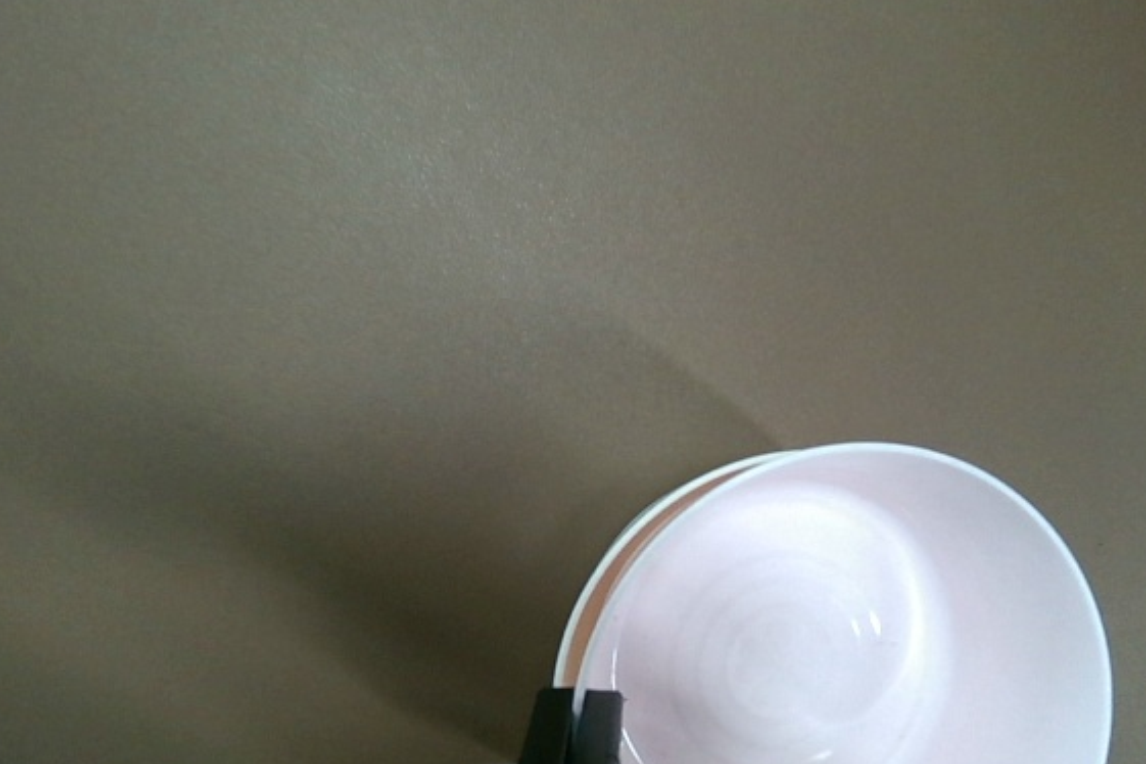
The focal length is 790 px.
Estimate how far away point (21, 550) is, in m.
0.200
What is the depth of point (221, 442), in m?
0.206
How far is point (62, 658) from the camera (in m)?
0.204
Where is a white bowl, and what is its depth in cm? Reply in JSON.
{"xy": [846, 634], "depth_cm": 20.0}
